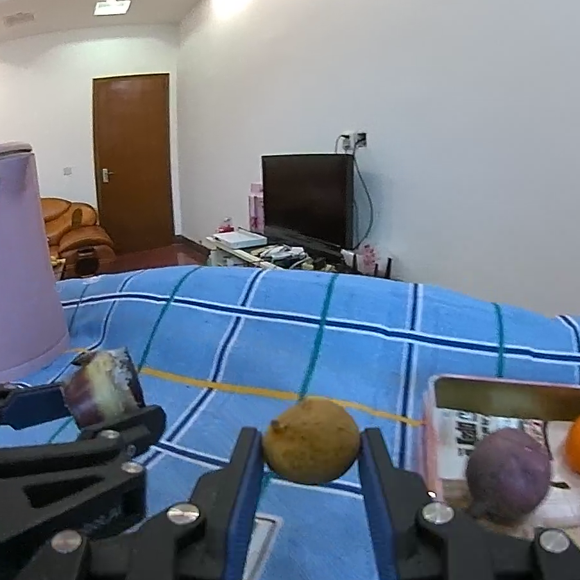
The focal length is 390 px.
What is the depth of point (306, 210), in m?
1.94
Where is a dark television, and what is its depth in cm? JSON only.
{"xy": [310, 199], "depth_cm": 188.6}
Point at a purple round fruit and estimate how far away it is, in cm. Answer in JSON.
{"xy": [507, 469], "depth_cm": 17.1}
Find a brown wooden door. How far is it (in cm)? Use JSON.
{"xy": [131, 158], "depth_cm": 372.0}
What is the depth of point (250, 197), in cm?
248.3
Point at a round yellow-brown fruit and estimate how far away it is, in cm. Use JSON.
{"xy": [312, 441], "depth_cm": 10.7}
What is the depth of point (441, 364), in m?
0.31
